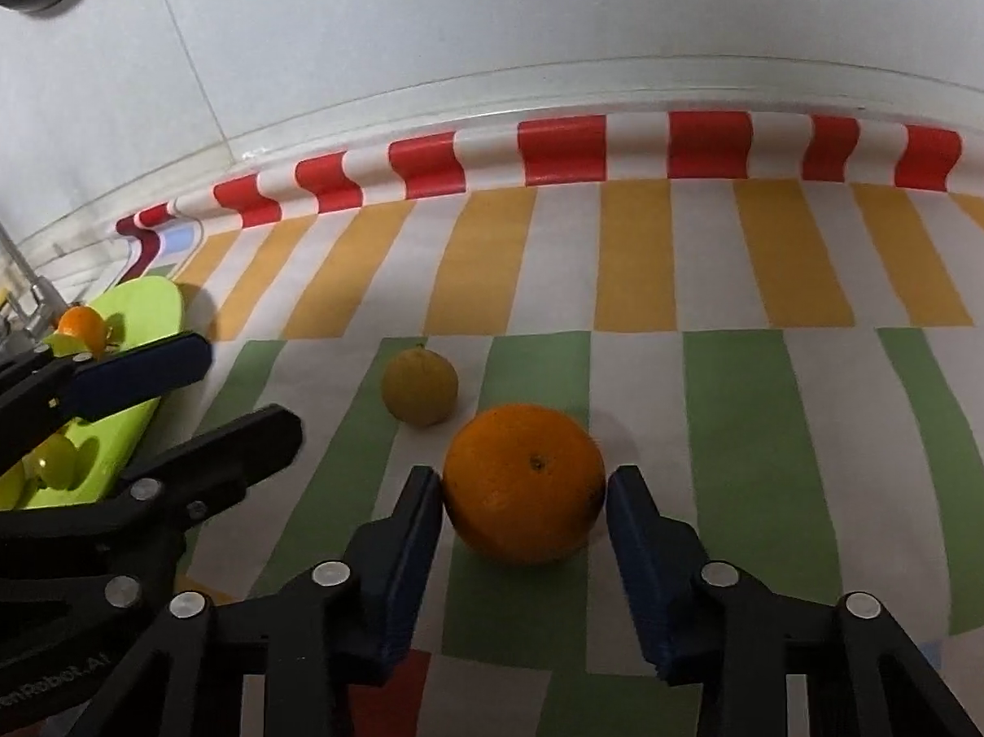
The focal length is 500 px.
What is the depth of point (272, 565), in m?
0.137
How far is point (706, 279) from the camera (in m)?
0.192
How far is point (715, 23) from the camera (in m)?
0.201
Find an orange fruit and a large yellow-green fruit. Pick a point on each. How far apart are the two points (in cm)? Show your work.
Orange fruit: pixel (523, 468), depth ≈ 11.2 cm
Large yellow-green fruit: pixel (419, 385), depth ≈ 15.5 cm
Difference across the image ≈ 3.6 cm
Depth difference = 15.5 - 11.2 = 4.3 cm
Total distance = √(difference across the image² + depth difference²) = √(3.6² + 4.3²) = 5.6 cm
